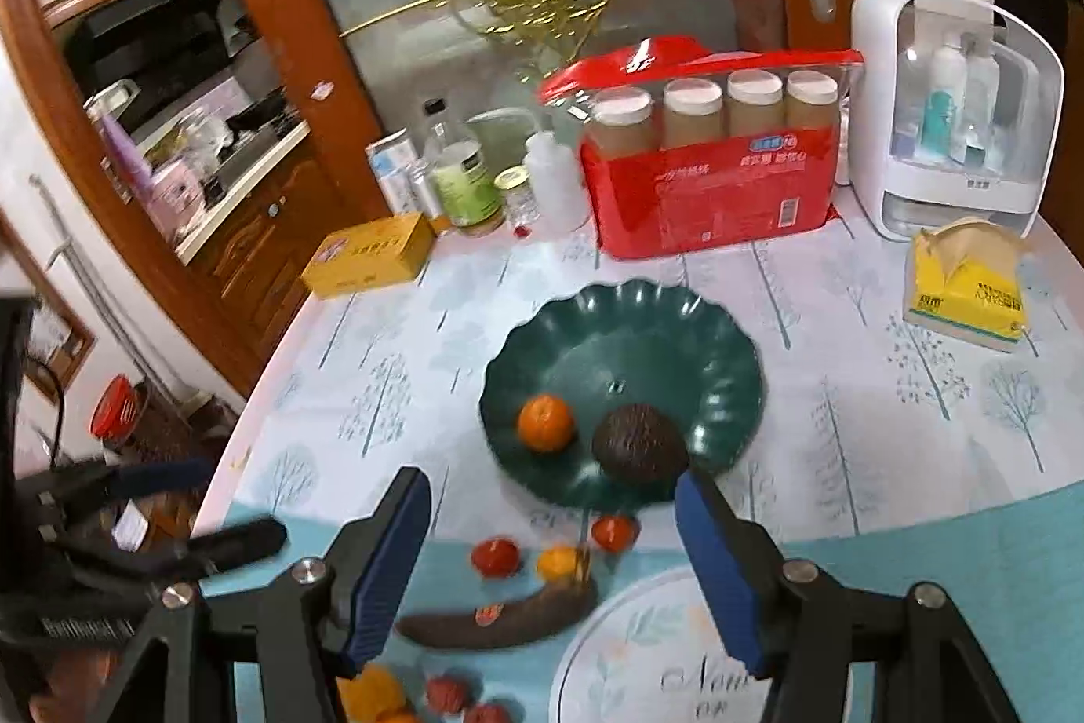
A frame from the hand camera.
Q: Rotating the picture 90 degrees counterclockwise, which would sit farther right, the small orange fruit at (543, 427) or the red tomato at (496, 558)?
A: the red tomato
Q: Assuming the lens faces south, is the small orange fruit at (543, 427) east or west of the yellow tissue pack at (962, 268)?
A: east
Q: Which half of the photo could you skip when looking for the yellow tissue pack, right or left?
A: left
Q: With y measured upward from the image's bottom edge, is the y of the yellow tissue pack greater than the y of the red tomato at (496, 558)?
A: yes
